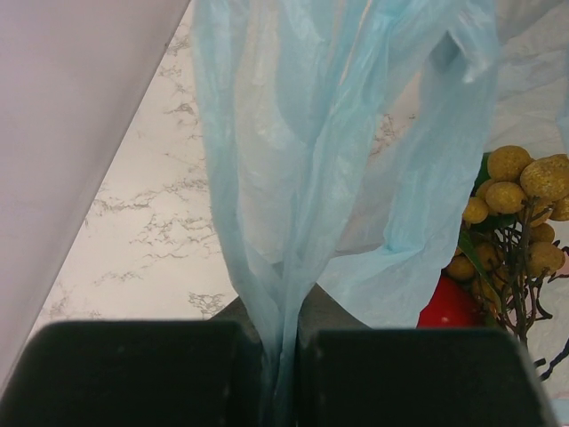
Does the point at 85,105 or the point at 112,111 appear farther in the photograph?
the point at 112,111

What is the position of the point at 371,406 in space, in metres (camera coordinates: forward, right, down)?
(0.029, 0.007, 0.016)

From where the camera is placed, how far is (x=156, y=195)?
1.558 ft

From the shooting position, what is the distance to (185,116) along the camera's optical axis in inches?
19.21

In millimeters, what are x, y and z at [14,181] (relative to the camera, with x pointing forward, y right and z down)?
(431, -344, -41)

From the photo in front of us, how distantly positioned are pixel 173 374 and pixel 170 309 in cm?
43.4

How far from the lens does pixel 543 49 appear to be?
0.348 metres

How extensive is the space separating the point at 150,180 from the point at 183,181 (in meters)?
0.056

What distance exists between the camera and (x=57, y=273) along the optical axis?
50.9cm

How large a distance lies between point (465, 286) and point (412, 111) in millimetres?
194

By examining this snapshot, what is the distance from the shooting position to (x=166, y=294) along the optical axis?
43.6 cm

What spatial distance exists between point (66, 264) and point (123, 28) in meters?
0.346

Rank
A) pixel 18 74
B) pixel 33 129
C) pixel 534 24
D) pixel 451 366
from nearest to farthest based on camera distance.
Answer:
pixel 451 366, pixel 534 24, pixel 18 74, pixel 33 129

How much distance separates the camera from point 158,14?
20.50 inches

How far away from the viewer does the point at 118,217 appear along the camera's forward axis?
489mm

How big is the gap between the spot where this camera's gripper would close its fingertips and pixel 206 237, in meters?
0.303

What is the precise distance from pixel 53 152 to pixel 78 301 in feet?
0.673

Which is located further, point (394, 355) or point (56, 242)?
point (56, 242)

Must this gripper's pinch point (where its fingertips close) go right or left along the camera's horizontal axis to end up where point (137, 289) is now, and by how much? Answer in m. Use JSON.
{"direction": "left", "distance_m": 0.197}

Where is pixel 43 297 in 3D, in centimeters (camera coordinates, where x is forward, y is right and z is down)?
(50.7, -36.2, 12.2)

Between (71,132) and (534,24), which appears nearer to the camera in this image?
(534,24)

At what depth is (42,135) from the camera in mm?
440

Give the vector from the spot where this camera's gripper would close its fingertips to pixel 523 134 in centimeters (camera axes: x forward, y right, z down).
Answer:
(19.5, 23.5, -9.8)

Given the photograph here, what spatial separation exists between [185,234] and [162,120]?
0.178m

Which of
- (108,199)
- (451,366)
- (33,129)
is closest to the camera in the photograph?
(451,366)

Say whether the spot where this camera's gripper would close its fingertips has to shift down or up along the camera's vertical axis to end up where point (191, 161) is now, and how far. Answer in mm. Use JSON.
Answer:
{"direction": "up", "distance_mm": 90}

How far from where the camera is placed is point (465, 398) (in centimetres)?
3.0
